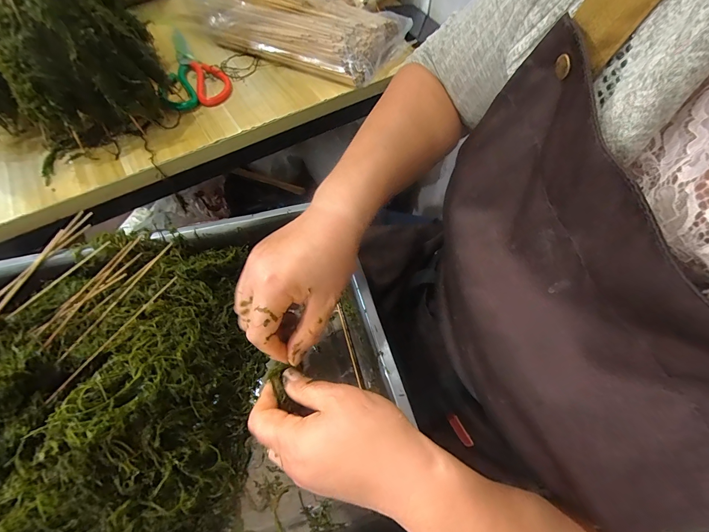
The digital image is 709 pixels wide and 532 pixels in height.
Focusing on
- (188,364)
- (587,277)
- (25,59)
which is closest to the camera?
(587,277)

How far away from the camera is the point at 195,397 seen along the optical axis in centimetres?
32.1

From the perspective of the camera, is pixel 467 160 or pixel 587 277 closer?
pixel 587 277

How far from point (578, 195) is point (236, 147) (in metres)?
0.48

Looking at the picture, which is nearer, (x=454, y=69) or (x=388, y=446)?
(x=388, y=446)

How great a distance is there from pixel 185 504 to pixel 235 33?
0.70 metres

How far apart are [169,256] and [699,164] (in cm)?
45.6

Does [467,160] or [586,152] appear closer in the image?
[586,152]

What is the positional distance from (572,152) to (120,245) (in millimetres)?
453

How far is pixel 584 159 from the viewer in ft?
0.50

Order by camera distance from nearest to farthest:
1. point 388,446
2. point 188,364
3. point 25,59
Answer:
point 388,446 < point 188,364 < point 25,59

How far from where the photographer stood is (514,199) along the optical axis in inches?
8.65

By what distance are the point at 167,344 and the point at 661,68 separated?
40.9 centimetres

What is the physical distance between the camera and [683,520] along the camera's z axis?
12.6cm

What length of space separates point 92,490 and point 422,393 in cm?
32.6

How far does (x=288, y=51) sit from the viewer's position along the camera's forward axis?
0.57 metres

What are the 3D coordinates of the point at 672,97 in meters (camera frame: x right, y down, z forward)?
(0.130, -0.069, 0.135)

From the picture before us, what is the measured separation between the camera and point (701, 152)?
135 mm

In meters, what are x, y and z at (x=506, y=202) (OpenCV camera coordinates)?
(0.105, -0.044, 0.226)

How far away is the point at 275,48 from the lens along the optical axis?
57.3 centimetres

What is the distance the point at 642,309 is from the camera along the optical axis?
13.9 cm

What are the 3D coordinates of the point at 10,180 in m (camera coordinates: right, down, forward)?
(-0.473, -0.117, 0.450)

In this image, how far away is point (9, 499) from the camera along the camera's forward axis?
0.870ft
